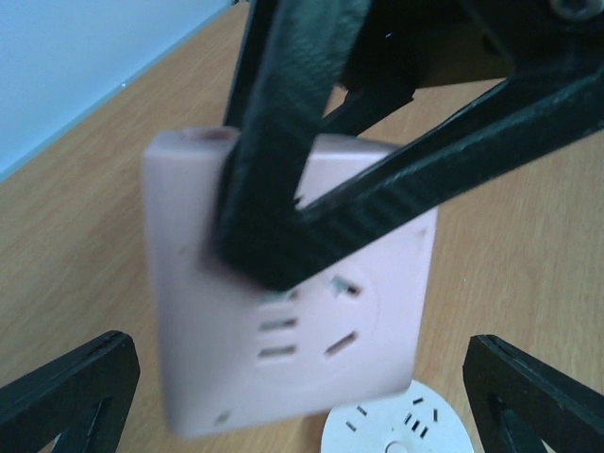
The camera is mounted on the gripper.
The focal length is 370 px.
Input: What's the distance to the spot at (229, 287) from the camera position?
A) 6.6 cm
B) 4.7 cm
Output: A)
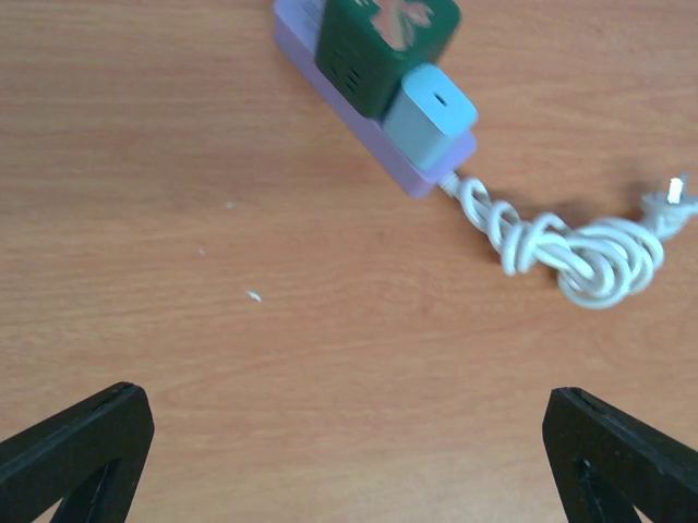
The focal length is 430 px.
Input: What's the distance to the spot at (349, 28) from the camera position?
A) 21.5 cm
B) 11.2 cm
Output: A)
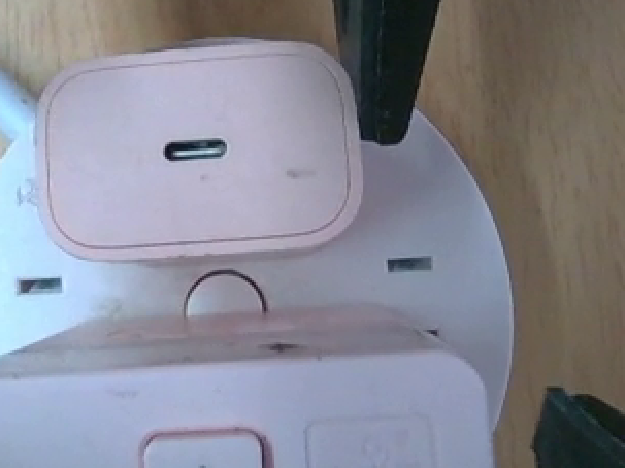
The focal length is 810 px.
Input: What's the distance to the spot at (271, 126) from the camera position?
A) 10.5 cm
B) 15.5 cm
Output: A)
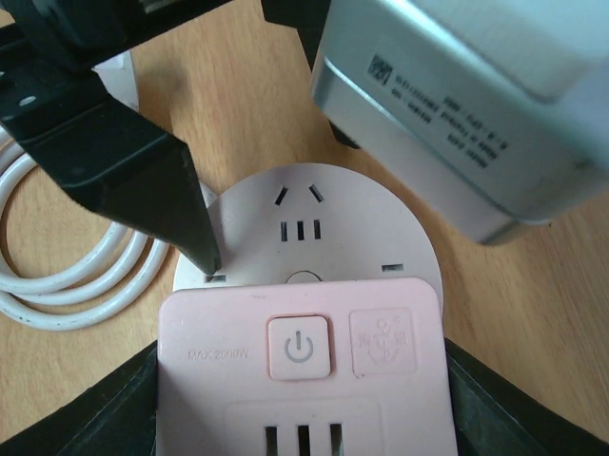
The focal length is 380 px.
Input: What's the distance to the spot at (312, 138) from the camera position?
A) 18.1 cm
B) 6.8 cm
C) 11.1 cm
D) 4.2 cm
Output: A)
